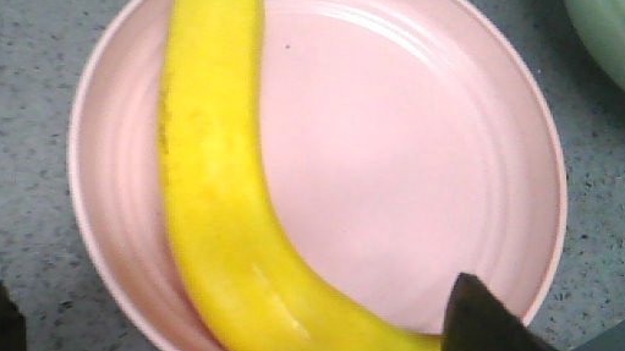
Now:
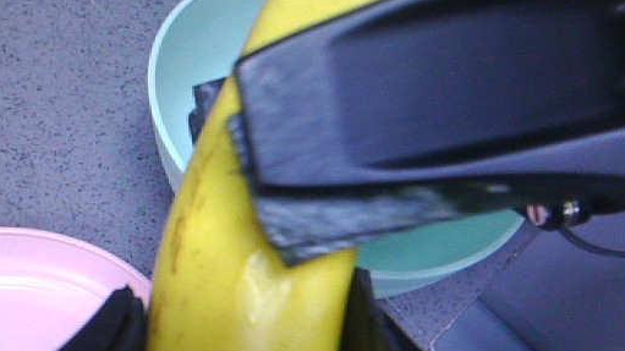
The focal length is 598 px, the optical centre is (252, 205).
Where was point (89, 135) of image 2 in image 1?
out of view
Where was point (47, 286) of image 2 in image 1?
[390, 39]
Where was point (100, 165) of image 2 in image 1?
out of view
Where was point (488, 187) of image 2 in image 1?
out of view
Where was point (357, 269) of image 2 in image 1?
out of view
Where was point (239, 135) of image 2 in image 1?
out of view
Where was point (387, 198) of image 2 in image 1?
out of view
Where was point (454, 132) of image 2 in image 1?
out of view
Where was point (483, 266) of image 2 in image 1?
out of view
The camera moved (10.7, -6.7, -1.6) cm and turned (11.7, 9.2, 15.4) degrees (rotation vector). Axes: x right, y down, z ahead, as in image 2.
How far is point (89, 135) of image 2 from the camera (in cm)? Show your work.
Same point in image 1: out of view, so can't triangulate
Depth ≈ 37.3 cm
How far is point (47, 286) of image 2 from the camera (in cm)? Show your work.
Same point in image 1: (390, 39)
Lens distortion: small
Without the rotation = (390, 39) rotated by (-11.7, -9.2, -15.4) degrees = (259, 150)
Disparity in x = 259 − 47 = 212 px
Pixels from centre = 259 − 252 = 7 px
Depth = (focal length × move right − pixels from centre × move ahead) ÷ disparity = (598 × 10.7 − 7 × (-1.6)) ÷ 212 = (6398.6 − (-11.2)) ÷ 212 = 6409.8 ÷ 212 = 30.2 cm
